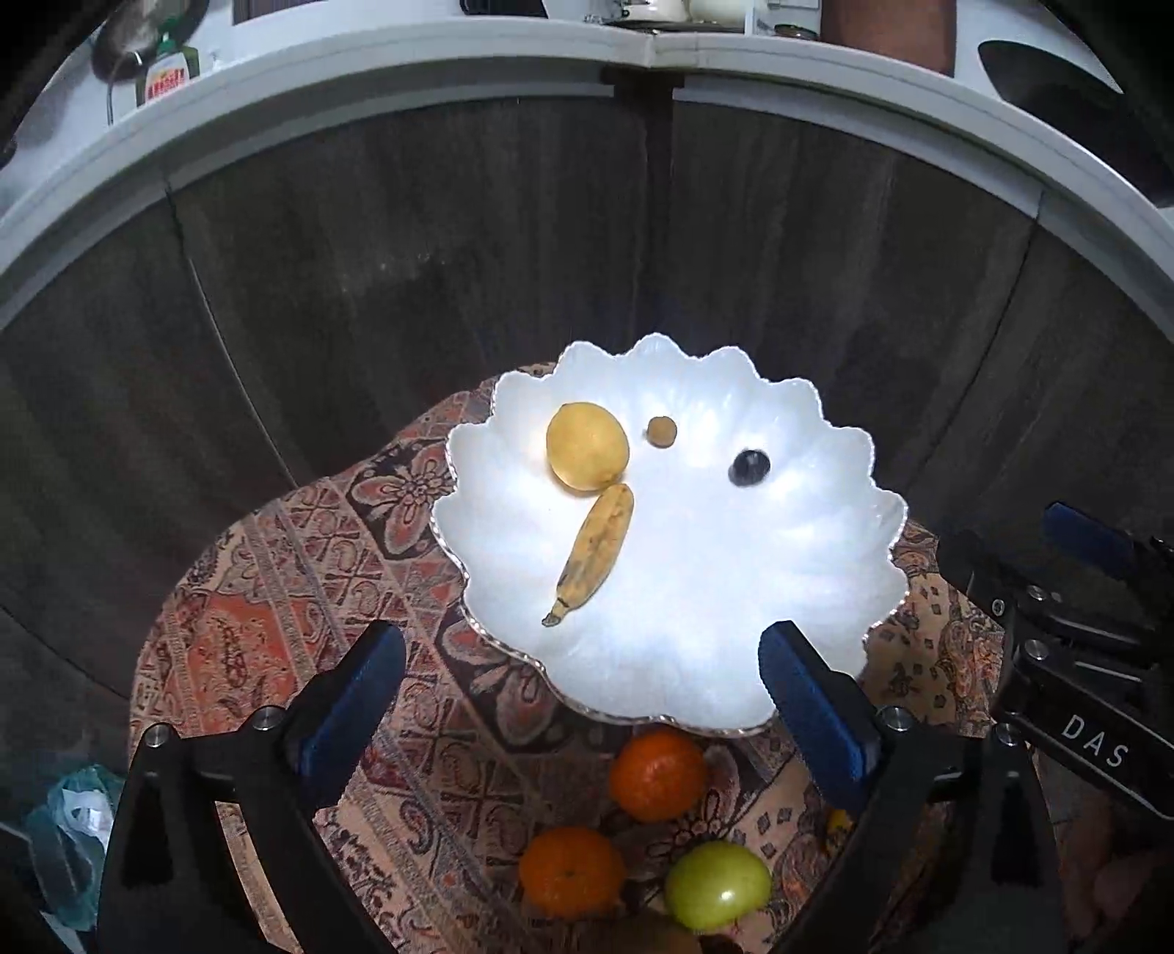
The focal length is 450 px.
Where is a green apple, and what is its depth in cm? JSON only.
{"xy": [711, 872], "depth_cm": 13.7}
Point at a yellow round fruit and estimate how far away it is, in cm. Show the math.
Position in the image: (585, 439)
Opposite edges: (587, 402), (587, 491)
Apparent size = 491 - 402 = 89 px
Actual size ≈ 5.9 cm
Depth = focal length · actual size / apparent size = 450 · 5.9 / 89 = 29.8 cm
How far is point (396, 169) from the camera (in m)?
0.259
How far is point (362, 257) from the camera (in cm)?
29.3
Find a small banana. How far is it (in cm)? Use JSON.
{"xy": [601, 534], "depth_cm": 26.0}
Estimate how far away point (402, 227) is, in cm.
29.8
